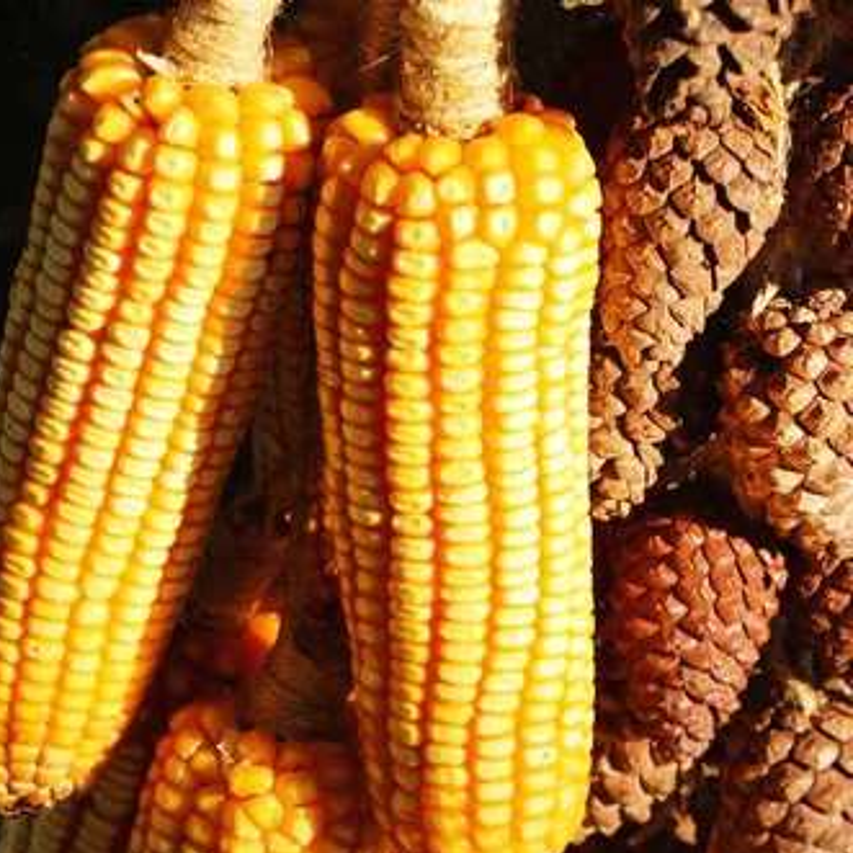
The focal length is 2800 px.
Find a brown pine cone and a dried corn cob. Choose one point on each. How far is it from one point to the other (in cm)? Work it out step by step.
Brown pine cone: pixel (673, 266), depth ≈ 58.4 cm
Dried corn cob: pixel (462, 478), depth ≈ 57.8 cm
Difference across the image ≈ 6.3 cm
Depth difference = 58.4 − 57.8 = 0.6 cm
Distance = √(difference across the image² + depth difference²) = √(6.3² + 0.6²) = 6.3 cm
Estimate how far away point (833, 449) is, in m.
0.60
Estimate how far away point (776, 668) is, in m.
0.65
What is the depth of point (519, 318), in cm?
56.7
